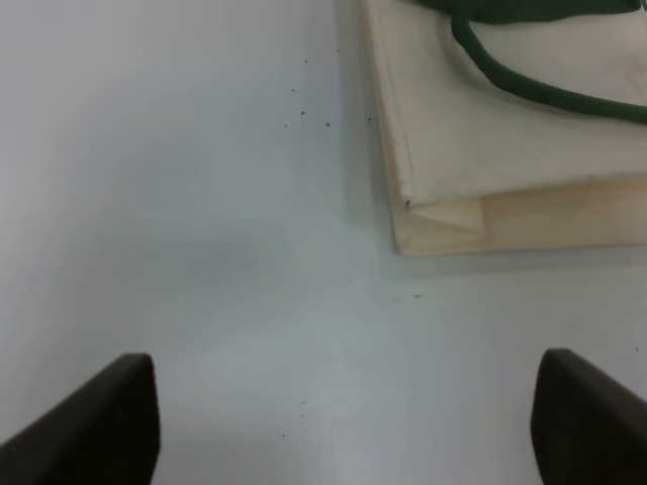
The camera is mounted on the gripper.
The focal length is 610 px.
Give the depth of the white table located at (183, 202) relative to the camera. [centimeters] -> 44
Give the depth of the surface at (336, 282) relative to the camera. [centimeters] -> 40
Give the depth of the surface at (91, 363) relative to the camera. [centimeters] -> 38
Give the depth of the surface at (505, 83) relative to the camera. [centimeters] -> 44
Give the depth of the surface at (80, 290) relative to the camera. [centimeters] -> 40
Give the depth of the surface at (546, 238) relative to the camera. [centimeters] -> 41
